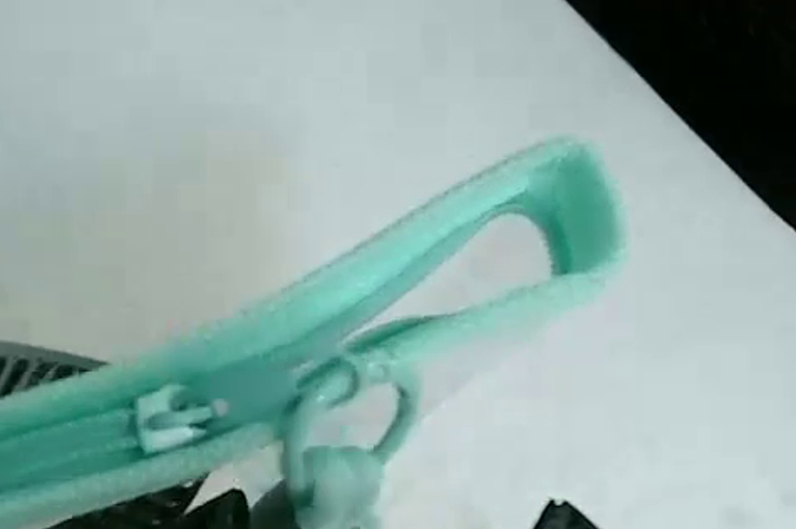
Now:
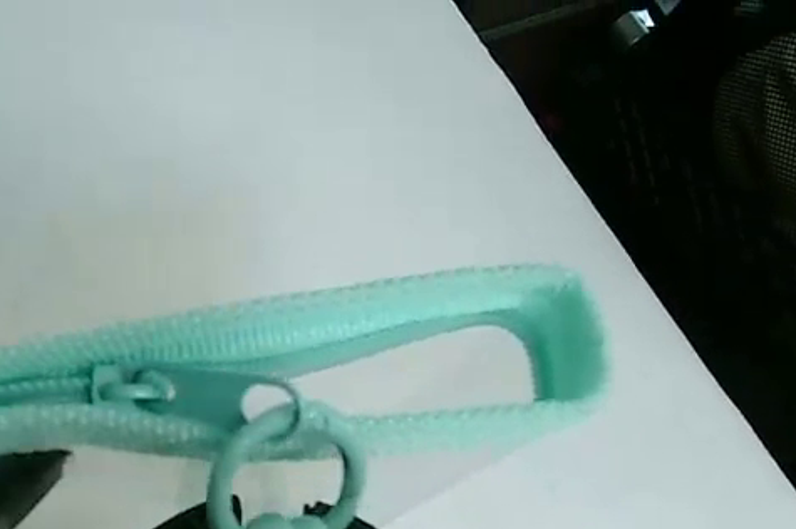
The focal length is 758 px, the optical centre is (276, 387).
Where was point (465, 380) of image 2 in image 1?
[514, 267]
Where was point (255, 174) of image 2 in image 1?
[265, 99]
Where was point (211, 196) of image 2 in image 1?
[225, 130]
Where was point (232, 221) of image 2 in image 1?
[249, 151]
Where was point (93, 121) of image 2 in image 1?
[96, 79]
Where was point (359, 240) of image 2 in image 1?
[382, 144]
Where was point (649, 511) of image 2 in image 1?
[733, 368]
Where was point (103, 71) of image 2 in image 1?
[97, 26]
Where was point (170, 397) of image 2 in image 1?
moved
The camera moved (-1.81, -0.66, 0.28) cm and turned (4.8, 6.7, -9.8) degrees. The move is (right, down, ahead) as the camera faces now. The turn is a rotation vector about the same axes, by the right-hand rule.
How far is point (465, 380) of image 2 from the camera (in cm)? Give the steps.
Same point in image 1: (514, 267)
Lens distortion: small
With the camera's turn undone = (514, 267) rotated by (-4.8, -6.7, 9.8) degrees = (429, 367)
Parallax in x = 429 - 465 = -36 px
Pixels from centre = 429 - 276 = 153 px
Depth = (focal length · move right - pixels from centre · move ahead) / parallax = (758 · (-1.81) - 153 · 0.28) / (-36) = (-1371.98 - 42.84) / (-36) = -1414.82 / (-36) = 39.3 cm
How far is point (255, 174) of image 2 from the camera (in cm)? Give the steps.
Same point in image 1: (265, 99)
Lens distortion: small
With the camera's turn undone = (265, 99) rotated by (-4.8, -6.7, 9.8) degrees = (221, 163)
Parallax in x = 221 - 255 = -34 px
Pixels from centre = 221 - 276 = -55 px
Depth = (focal length · move right - pixels from centre · move ahead) / parallax = (758 · (-1.81) - (-55) · 0.28) / (-34) = (-1371.98 - (-15.4)) / (-34) = -1356.58 / (-34) = 39.9 cm
